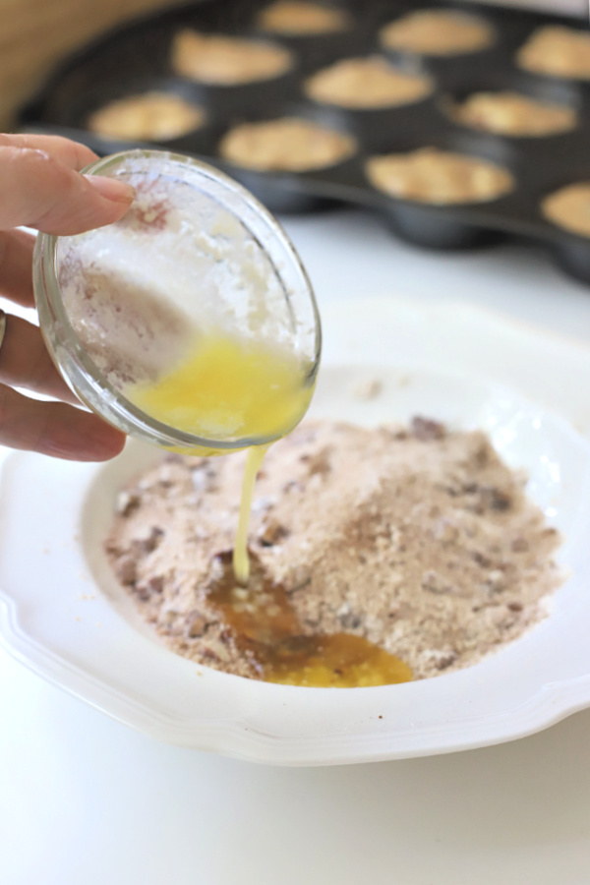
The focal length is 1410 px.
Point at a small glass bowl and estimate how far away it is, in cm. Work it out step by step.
Location: (169, 288)
Opposite edges: (51, 350), (281, 229)
Span in the image = √((281 − 51)² + (350 − 229)²) = 260 px
Physical span ≈ 7.0 cm
Depth = focal length × physical span / span in the image = 1410 × 7.0 / 260 = 38.0 cm
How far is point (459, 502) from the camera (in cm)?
41.7
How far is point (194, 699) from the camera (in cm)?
33.6
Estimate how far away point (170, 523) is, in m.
0.406
